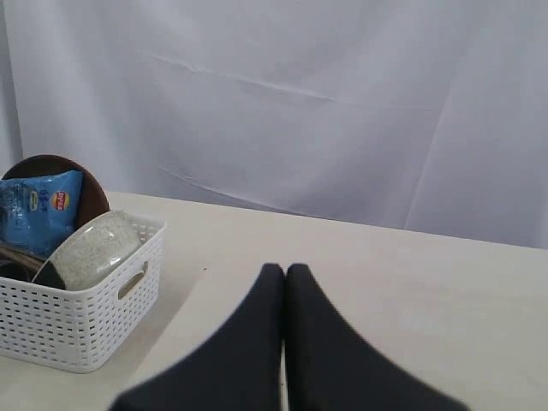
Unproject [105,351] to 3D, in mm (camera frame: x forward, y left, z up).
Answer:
(379, 149, -145)

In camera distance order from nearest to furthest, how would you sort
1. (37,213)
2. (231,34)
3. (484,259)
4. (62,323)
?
(62,323) → (37,213) → (484,259) → (231,34)

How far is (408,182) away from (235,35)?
441 mm

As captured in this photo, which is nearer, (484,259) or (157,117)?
(484,259)

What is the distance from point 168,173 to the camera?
0.946 metres

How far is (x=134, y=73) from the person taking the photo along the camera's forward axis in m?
0.862

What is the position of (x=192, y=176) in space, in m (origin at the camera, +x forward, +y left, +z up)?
(0.940, 0.180, 0.026)

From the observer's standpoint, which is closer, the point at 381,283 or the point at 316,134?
the point at 381,283

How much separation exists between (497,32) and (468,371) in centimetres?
55.6

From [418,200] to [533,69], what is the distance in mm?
301

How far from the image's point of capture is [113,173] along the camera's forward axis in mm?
972

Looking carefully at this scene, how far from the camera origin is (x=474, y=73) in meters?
0.735

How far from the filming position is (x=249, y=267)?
20.96 inches

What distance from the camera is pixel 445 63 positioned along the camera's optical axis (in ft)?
2.428

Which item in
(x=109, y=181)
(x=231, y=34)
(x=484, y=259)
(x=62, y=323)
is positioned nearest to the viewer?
(x=62, y=323)

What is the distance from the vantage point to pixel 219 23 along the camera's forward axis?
79.2 centimetres

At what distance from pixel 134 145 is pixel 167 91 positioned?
150 millimetres

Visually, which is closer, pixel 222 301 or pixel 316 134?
pixel 222 301

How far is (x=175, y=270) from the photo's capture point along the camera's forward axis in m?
0.518

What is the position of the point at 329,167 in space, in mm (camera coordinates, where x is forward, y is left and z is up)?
(867, -115, 43)

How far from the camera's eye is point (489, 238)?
33.47 inches

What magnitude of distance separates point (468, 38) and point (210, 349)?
779 mm

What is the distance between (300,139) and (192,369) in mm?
803
